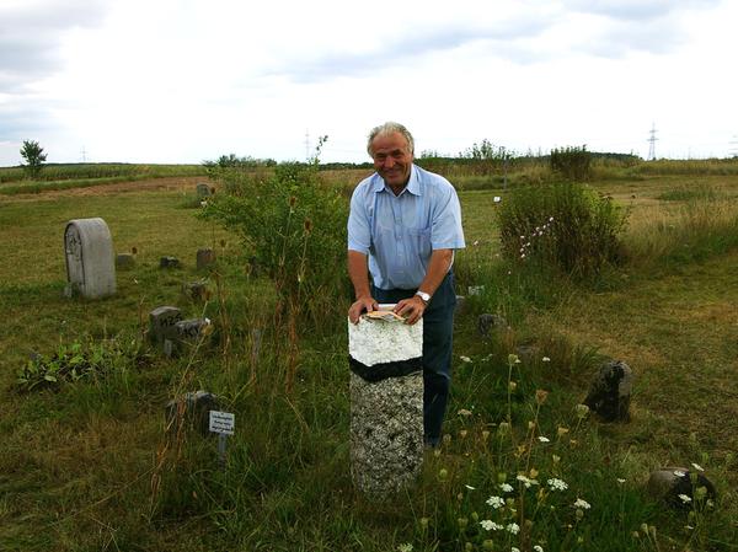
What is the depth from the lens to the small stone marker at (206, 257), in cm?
939.1
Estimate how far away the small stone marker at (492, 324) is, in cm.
561.3
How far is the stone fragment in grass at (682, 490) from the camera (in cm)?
309.8
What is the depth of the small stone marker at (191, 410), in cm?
376.4
